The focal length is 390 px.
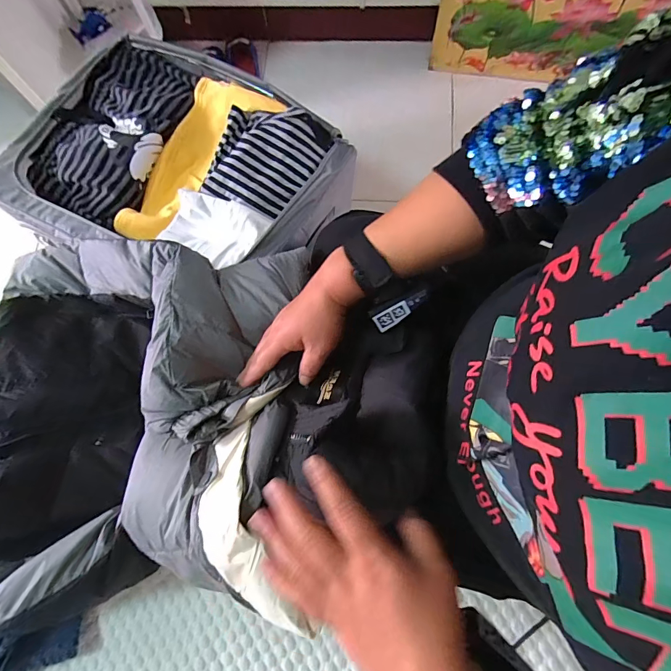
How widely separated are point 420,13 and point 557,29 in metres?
0.393

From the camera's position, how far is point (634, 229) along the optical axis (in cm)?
20.9

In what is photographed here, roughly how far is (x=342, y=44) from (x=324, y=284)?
1.247 meters

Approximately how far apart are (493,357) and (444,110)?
123.3 centimetres

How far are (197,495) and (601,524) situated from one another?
0.328m

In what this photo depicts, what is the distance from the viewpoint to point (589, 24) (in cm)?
104.4

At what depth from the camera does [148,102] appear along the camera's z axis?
0.765m

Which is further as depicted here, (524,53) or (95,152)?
(524,53)

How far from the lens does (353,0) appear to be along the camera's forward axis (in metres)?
1.141

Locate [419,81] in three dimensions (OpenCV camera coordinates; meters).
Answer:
(0.272, -0.829, 1.266)

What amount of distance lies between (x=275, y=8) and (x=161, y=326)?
1212 millimetres

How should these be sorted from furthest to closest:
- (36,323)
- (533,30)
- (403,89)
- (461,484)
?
(403,89)
(533,30)
(36,323)
(461,484)

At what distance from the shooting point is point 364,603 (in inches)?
10.48

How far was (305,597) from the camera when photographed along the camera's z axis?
11.26 inches

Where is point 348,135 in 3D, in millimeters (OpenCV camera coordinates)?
(42, -670, 1301)

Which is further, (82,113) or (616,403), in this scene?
(82,113)

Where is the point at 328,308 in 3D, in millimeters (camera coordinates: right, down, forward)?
(-7, -27, 394)

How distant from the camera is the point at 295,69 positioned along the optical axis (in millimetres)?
1252

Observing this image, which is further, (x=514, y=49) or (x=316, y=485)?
(x=514, y=49)

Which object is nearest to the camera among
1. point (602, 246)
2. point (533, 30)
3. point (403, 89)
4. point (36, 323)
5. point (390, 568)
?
point (602, 246)

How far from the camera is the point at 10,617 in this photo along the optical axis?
38.4 centimetres

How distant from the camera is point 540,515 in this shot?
21.9cm

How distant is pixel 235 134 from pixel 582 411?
0.755 metres
